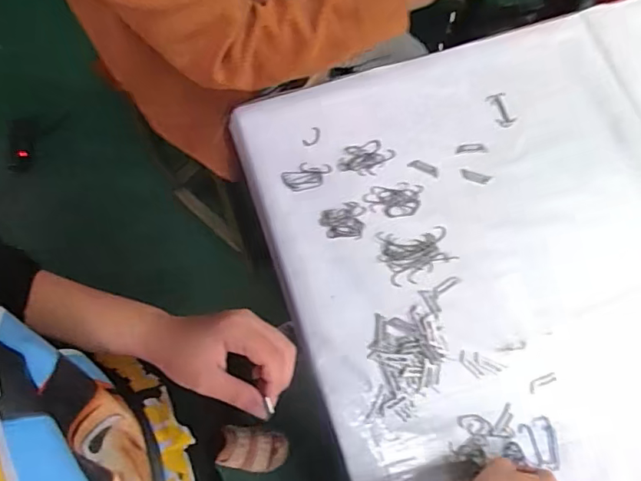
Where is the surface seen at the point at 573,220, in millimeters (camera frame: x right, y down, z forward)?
(290, -23, 584)

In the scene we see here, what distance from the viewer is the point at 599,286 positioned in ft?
1.835

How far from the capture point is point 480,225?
0.579 metres

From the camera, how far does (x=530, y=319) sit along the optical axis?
0.548 m

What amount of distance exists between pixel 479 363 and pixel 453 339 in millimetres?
36

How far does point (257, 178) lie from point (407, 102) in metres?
0.208

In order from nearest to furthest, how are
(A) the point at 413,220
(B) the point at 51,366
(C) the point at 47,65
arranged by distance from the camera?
(B) the point at 51,366, (A) the point at 413,220, (C) the point at 47,65

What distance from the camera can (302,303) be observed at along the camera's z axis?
546mm

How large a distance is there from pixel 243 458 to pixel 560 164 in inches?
36.02

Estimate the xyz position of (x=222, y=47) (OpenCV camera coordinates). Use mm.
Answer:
(-94, -185, 482)

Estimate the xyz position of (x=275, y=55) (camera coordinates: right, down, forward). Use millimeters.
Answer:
(-45, -183, 498)

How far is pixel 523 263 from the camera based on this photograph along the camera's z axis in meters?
0.566

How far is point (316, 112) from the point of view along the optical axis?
24.40 inches

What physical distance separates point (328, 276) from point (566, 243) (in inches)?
10.70

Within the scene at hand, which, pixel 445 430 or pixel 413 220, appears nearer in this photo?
pixel 445 430

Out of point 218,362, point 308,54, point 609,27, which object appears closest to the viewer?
point 218,362

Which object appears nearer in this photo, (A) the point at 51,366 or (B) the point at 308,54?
(A) the point at 51,366

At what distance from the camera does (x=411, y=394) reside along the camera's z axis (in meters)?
0.518

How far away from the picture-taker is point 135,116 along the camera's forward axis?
4.560 feet

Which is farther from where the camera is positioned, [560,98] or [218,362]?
[560,98]

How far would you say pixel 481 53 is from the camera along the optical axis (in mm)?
650

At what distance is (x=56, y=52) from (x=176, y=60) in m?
1.545

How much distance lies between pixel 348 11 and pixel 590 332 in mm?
415
